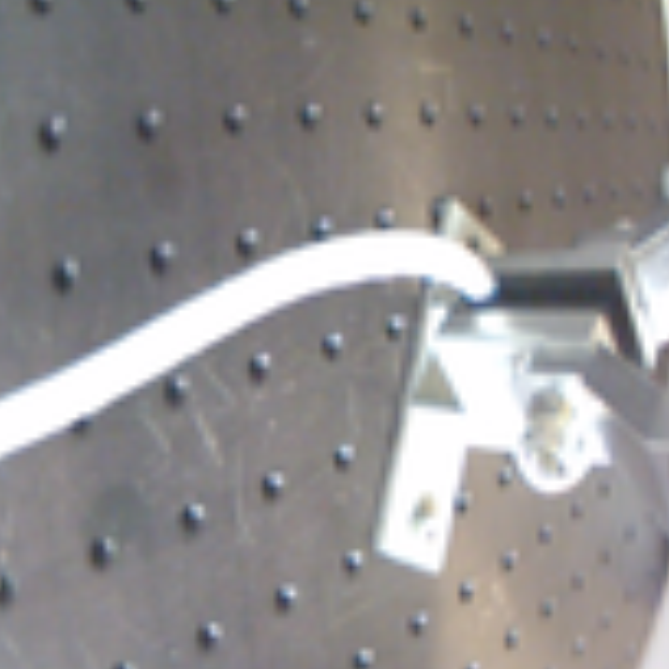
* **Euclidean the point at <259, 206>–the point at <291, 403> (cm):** 4.3
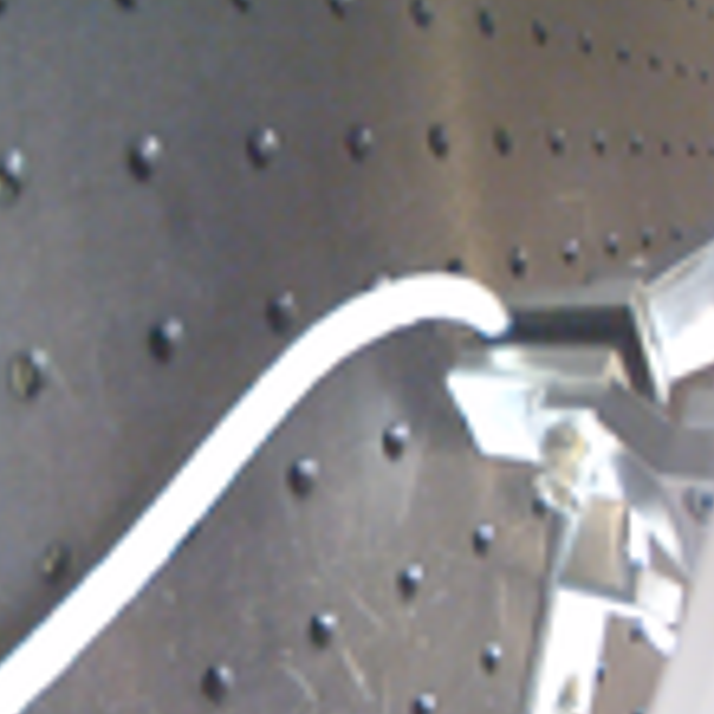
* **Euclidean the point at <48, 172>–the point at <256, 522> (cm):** 6.4
